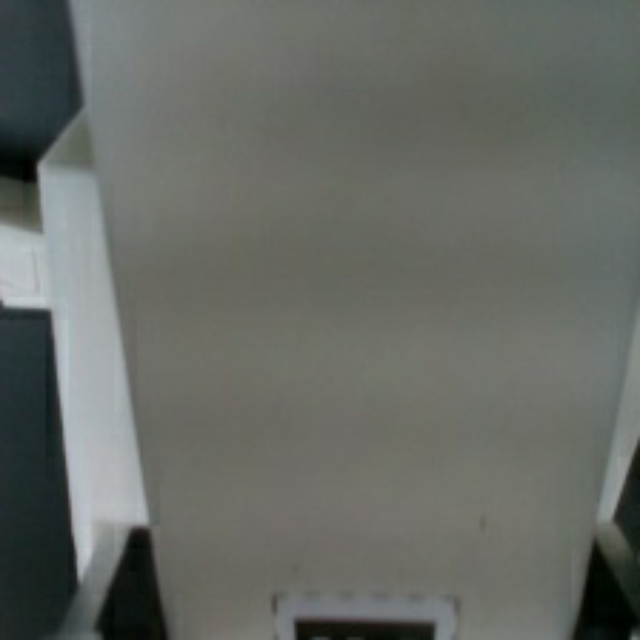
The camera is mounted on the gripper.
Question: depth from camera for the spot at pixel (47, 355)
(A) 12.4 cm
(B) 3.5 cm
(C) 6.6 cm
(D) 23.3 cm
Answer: (D) 23.3 cm

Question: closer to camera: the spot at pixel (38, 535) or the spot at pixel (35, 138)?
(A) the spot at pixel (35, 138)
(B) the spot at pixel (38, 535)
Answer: (A) the spot at pixel (35, 138)

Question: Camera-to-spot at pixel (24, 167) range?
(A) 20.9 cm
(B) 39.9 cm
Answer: (A) 20.9 cm

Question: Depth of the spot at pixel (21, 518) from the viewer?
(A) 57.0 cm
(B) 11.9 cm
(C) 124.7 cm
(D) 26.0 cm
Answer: (D) 26.0 cm

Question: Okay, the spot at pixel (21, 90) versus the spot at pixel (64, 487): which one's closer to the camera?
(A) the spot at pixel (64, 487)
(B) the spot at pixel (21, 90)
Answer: (B) the spot at pixel (21, 90)

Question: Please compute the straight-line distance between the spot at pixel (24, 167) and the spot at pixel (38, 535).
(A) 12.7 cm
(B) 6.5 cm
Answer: (A) 12.7 cm

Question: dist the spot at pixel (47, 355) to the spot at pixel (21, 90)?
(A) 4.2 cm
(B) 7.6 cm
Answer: (B) 7.6 cm

